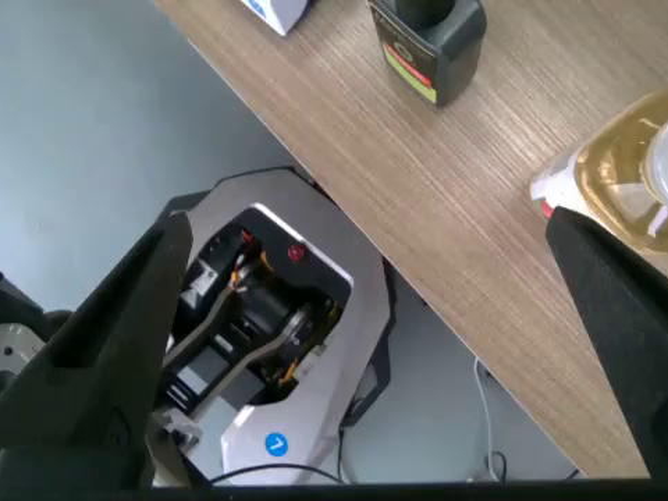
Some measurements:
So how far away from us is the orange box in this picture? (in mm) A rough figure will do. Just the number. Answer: no orange box visible
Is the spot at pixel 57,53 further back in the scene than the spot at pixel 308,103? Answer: yes
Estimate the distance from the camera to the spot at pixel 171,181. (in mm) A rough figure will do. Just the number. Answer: 1174
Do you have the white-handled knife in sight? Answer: no
